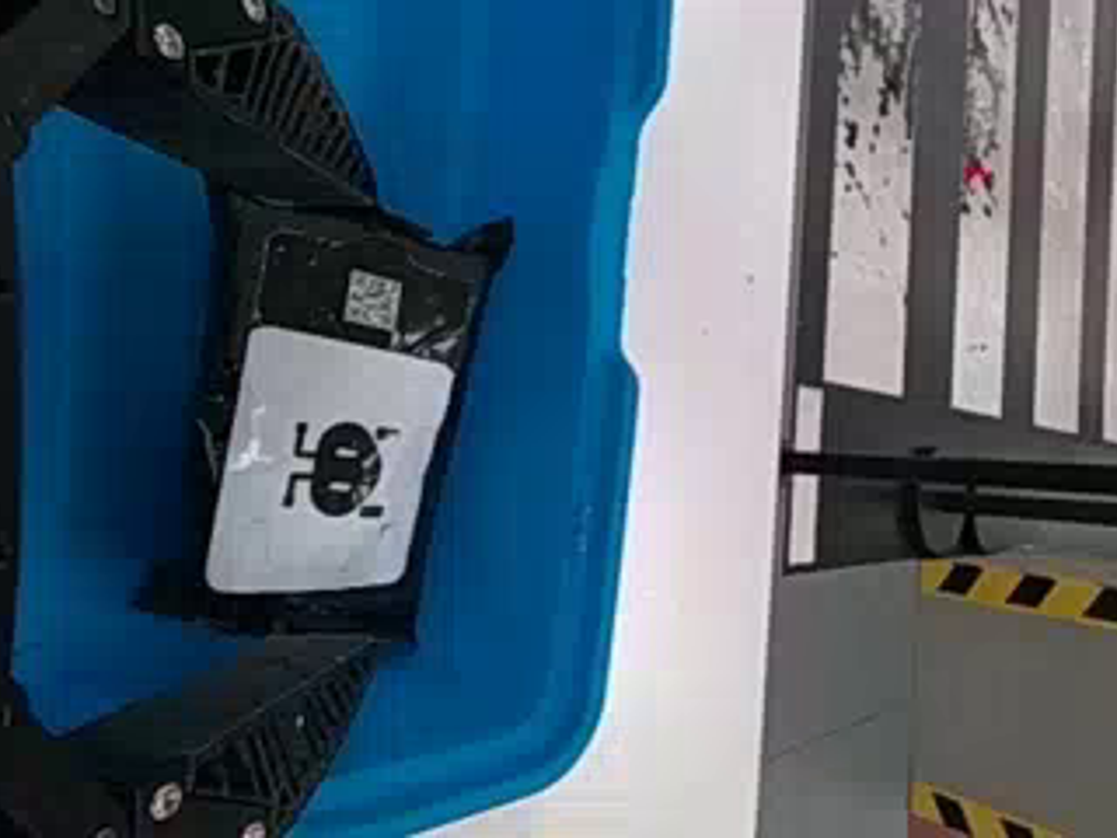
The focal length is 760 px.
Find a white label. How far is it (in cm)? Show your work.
Location: (340, 406)
Edge pixels: (307, 590), (354, 347)
Size in pixels = √((354 − 307)² + (590 − 347)²) = 248 px
Actual size ≈ 6.5 cm
Distance = focal length × actual size ÷ size in pixels = 760 × 6.5 ÷ 248 = 19.9 cm
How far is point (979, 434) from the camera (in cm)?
250.3
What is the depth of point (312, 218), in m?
0.192
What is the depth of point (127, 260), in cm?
19.4
